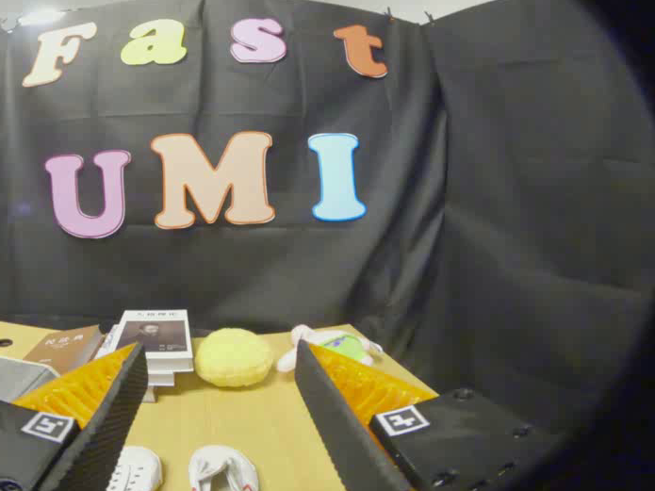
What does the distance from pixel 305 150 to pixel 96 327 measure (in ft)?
2.899

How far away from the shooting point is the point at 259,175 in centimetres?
93.7

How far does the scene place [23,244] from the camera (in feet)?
2.214

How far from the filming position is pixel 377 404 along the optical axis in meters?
0.098

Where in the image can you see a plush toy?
(332, 345)

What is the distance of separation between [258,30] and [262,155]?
614mm

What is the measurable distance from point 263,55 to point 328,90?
0.927 feet

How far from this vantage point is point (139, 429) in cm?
36.7

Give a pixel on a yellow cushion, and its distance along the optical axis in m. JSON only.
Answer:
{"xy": [234, 357], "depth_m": 0.545}

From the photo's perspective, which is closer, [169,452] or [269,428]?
[169,452]

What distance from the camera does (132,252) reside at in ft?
2.777

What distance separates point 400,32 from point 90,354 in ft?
5.889

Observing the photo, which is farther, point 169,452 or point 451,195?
point 451,195

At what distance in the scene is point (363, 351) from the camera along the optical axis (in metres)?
0.605

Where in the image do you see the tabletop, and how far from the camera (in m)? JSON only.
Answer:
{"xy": [275, 423], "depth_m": 0.464}

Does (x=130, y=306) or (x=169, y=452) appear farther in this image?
(x=130, y=306)

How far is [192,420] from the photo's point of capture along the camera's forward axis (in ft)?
1.416

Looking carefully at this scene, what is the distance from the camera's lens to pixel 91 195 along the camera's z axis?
776 millimetres

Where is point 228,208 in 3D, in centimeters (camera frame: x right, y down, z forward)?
(-30.4, -13.1, 91.7)

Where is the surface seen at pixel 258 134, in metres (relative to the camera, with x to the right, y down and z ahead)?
(-0.205, -0.413, 0.925)
